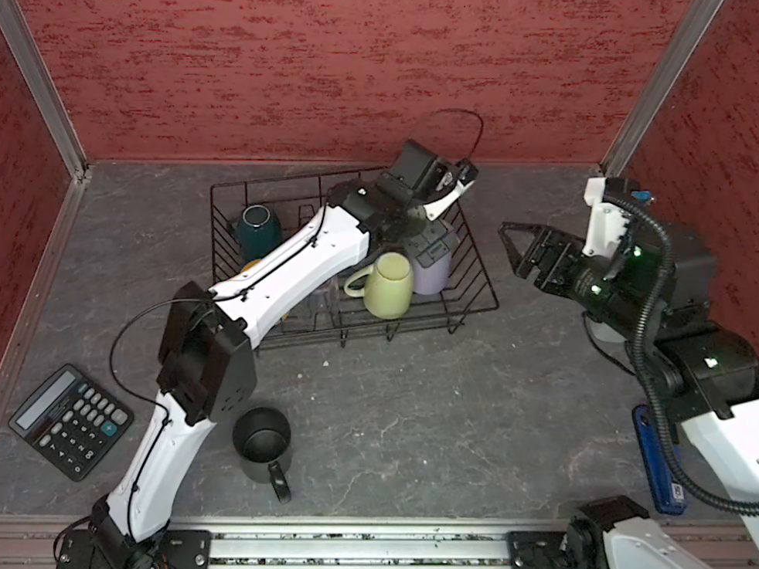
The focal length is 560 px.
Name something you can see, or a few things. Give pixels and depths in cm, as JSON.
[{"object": "black mug", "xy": [262, 435], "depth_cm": 85.2}, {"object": "black calculator", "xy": [74, 421], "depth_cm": 85.3}]
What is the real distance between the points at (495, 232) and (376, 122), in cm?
33.3
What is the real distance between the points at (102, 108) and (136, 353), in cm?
52.8
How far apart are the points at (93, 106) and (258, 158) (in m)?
0.362
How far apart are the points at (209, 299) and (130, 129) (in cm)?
77.1
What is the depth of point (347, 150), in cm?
124.6
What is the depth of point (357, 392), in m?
0.914
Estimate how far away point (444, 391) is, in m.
0.914
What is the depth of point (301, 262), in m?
0.585
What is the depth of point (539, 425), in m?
0.882
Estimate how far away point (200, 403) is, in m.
0.555
